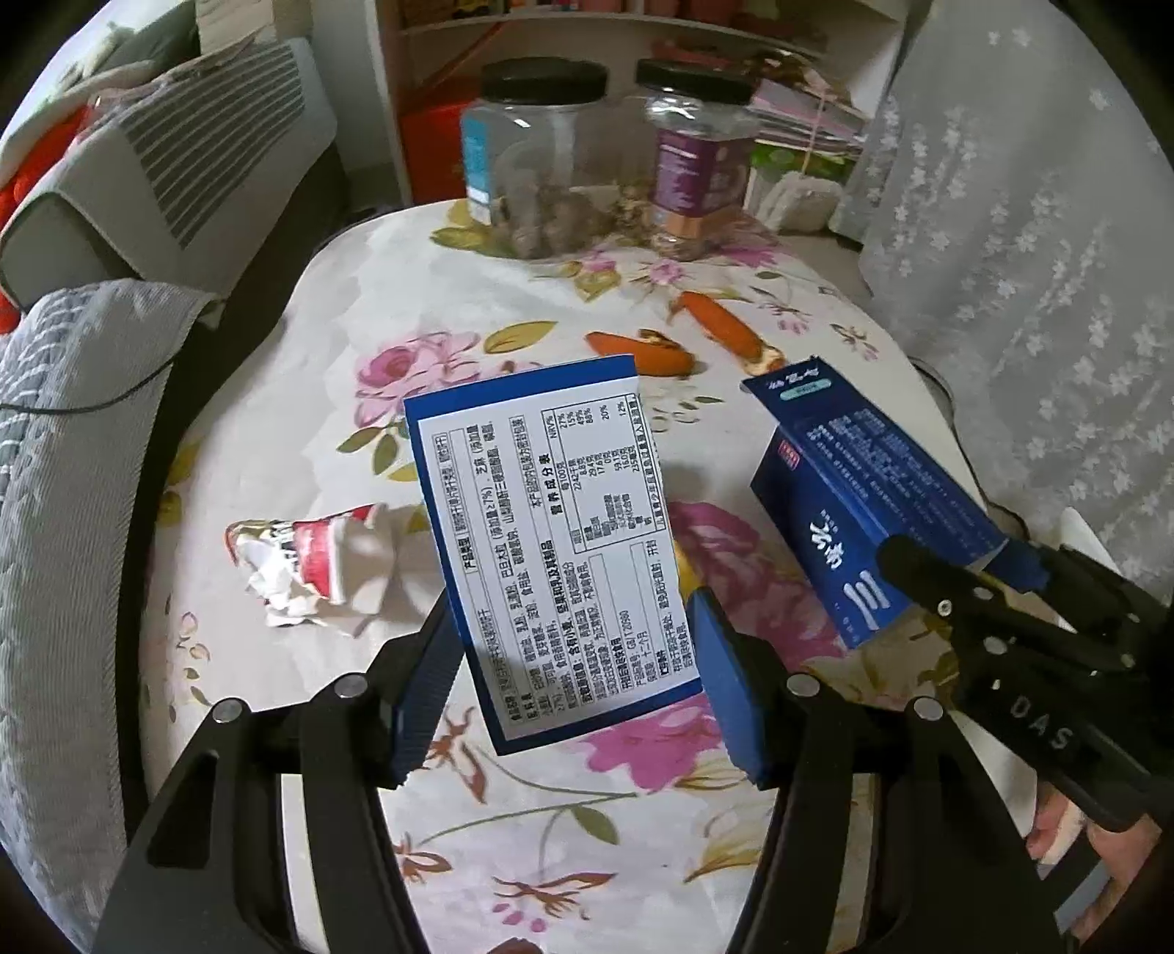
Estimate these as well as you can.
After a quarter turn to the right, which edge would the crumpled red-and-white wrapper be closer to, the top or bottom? top
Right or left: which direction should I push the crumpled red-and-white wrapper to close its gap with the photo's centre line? right
